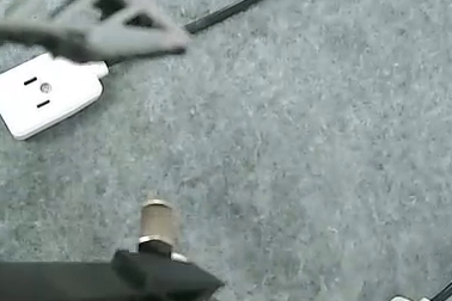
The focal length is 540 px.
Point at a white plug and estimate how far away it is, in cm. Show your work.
Position in the image: (46, 88)
Edge pixels: (36, 57), (65, 117)
Apparent size = √((65 - 36)² + (117 - 57)²) = 67 px
Actual size ≈ 3.1 cm
Distance from the camera = focal length · actual size / apparent size = 540 · 3.1 / 67 = 25.0 cm
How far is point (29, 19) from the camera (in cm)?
6.3
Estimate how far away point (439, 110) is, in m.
0.307
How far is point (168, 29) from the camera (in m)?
0.072
